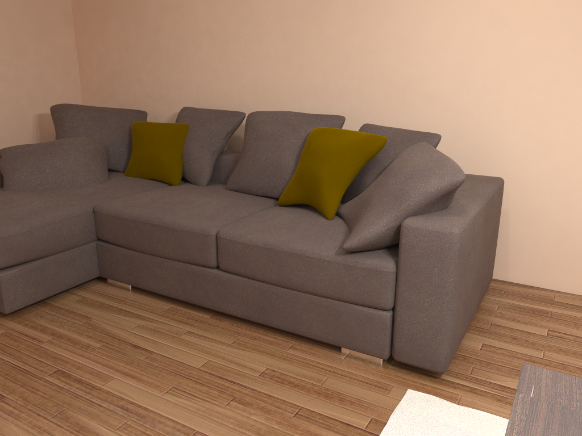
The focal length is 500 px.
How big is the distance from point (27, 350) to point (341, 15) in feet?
9.56

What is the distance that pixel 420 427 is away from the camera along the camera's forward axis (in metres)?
2.02

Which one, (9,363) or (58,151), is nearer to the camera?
(9,363)

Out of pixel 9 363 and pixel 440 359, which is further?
pixel 9 363

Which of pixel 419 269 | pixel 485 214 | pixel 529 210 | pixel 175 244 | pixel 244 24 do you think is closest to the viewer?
pixel 419 269

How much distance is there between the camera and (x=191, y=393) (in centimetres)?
225

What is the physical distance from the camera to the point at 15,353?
2553mm

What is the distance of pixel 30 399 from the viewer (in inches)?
86.5

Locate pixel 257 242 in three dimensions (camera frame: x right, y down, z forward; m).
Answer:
(-0.18, 0.13, 2.62)

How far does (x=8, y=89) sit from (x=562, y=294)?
4759mm

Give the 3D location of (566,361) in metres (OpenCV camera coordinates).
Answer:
(1.37, 0.71, 2.50)

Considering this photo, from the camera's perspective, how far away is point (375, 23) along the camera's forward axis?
349 cm

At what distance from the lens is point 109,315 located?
2.96 m

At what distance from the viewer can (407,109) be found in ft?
11.6

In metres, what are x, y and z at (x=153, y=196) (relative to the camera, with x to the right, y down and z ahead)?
(-0.91, -0.14, 3.36)

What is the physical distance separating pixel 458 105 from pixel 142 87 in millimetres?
2891

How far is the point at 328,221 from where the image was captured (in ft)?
9.15

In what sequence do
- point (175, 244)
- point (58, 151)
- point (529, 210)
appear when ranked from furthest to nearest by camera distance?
point (58, 151)
point (529, 210)
point (175, 244)

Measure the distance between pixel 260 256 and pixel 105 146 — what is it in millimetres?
2095

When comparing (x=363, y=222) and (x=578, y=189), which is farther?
(x=578, y=189)

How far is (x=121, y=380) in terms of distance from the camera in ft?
7.68

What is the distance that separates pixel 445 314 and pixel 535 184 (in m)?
1.49

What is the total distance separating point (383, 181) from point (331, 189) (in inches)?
16.9
